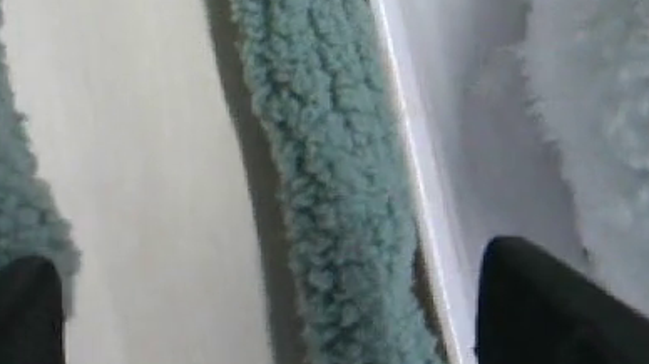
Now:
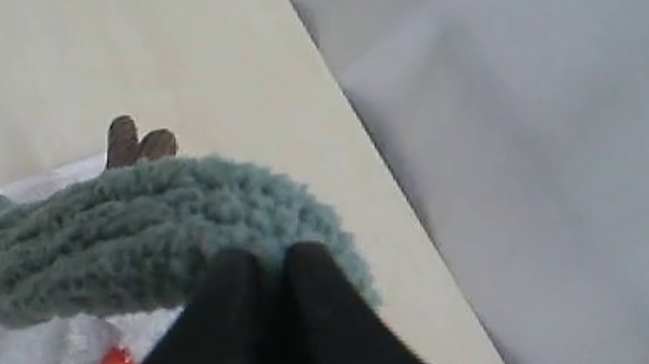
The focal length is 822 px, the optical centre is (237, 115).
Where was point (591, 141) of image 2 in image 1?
out of view
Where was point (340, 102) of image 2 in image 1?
out of view
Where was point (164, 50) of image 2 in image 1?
out of view
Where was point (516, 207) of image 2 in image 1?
out of view
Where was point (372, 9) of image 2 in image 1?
out of view
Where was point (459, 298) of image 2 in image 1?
out of view
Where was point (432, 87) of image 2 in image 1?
out of view
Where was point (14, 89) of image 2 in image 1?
out of view
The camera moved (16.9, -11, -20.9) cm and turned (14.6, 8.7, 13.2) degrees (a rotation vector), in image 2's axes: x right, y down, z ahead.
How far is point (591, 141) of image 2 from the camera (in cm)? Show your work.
In image 1: out of view, so can't triangulate
Depth: about 49.7 cm
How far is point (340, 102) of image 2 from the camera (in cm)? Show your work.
In image 1: out of view, so can't triangulate
Depth: about 63.5 cm
